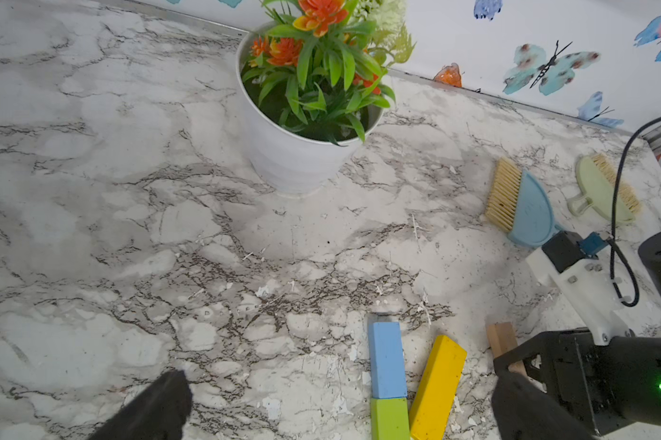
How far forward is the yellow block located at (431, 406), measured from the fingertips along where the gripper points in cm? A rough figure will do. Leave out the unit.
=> 12
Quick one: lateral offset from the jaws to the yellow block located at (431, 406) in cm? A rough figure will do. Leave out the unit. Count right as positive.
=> 8
